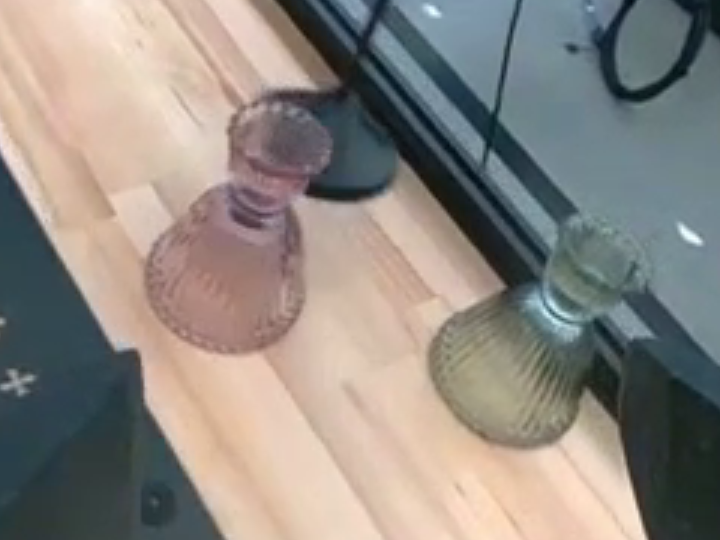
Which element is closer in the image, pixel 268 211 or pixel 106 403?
pixel 106 403

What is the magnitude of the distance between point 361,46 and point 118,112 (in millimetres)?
137

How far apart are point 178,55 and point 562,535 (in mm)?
293

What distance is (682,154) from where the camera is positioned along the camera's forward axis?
6.786ft

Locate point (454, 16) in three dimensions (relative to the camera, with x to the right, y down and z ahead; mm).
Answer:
(205, -558, 2124)

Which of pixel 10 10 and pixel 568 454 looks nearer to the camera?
pixel 568 454

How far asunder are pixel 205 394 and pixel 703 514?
0.30 m

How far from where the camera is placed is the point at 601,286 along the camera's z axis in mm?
362

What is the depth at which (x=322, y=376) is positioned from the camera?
40.1 cm

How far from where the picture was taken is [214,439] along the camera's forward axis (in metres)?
0.37

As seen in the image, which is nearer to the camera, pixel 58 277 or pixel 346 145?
pixel 58 277

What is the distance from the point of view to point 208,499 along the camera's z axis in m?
0.35

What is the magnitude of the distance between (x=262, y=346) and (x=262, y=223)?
0.06 meters

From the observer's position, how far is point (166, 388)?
0.38 m

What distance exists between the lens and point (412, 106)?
0.50 m

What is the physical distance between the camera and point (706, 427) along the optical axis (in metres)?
0.09

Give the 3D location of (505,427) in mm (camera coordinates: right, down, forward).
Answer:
(59, 64, 407)

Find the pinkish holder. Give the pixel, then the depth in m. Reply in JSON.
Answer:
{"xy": [223, 247], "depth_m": 0.388}
